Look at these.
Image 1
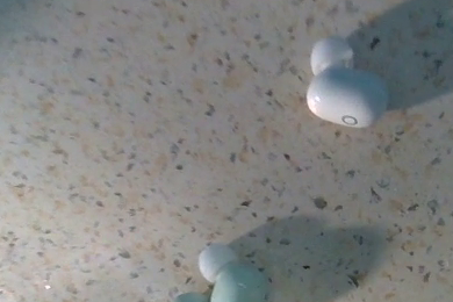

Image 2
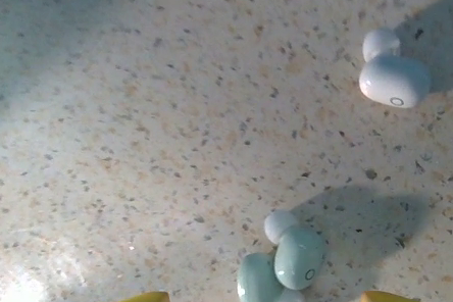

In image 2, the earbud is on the right.
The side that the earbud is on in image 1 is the right.
